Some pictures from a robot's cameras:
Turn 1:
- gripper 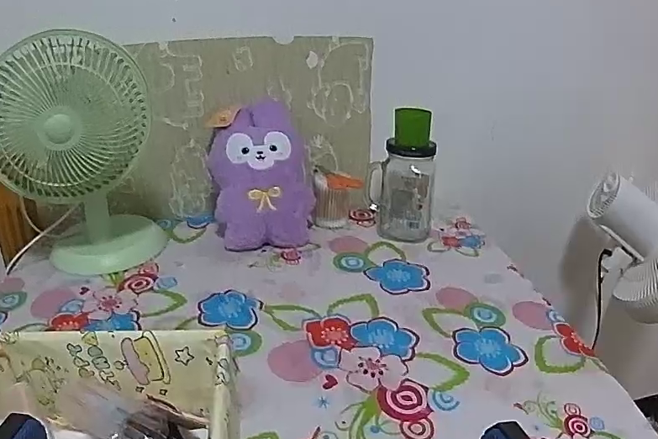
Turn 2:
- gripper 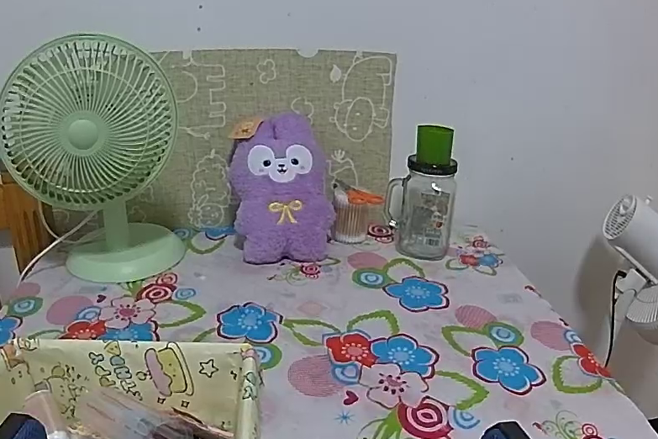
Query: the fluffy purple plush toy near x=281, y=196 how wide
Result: About 13.3 cm.
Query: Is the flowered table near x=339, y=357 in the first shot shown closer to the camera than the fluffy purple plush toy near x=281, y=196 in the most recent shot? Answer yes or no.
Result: Yes.
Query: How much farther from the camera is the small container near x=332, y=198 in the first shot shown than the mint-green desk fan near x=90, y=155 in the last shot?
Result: 20.2 cm.
